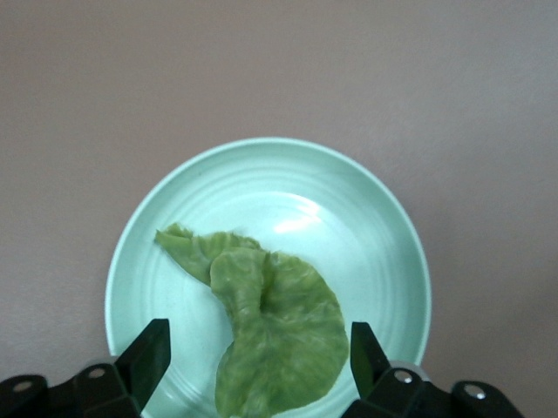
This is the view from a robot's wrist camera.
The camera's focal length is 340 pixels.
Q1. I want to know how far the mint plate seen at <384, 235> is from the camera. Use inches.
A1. About 9.5 inches.

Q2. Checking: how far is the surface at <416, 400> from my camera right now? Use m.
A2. About 0.097 metres.

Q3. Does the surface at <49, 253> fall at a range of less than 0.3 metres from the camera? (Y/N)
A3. Y.

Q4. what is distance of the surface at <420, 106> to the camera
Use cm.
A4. About 28.3 centimetres.

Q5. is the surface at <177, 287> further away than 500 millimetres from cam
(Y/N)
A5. N.

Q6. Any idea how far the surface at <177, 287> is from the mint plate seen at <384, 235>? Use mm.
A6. About 145 millimetres.

